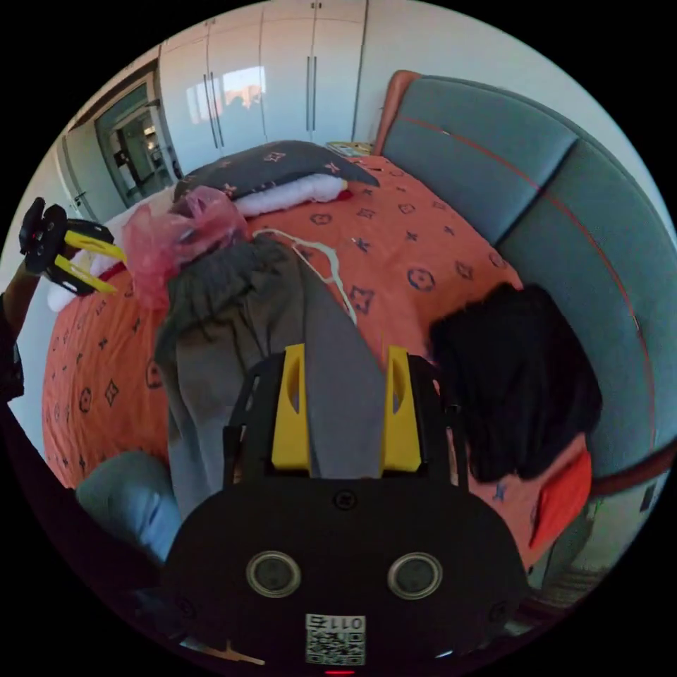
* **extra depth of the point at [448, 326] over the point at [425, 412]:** 25.4 cm
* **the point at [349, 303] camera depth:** 41.7 cm
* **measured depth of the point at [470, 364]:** 30.4 cm
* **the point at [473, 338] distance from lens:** 31.2 cm
